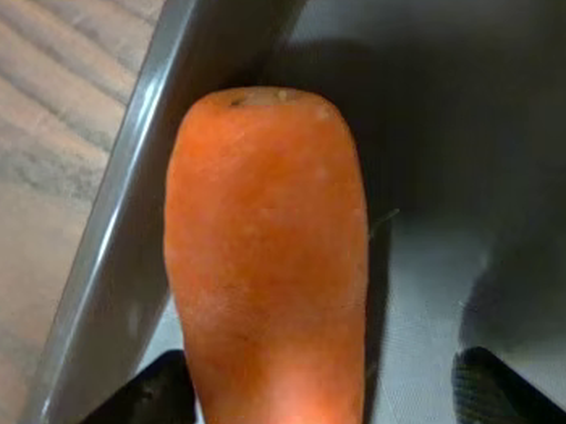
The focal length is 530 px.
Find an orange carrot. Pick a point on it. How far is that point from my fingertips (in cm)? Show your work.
Where the fingertips would meet: pixel (320, 376), depth ≈ 9.5 cm
Orange carrot: pixel (266, 227), depth ≈ 7.0 cm
Forward = object depth - fingertip depth = 7.0 - 9.5 = -2.5 cm
Right of the fingertips ≈ -0.7 cm
Down from the fingertips ≈ -2.9 cm
Total distance = √(forward² + right² + down²) = √((-2.5)² + (-0.7)² + (-2.9)²) = 3.9 cm
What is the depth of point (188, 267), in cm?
7.5
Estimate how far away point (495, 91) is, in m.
0.085
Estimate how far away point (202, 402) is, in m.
0.085
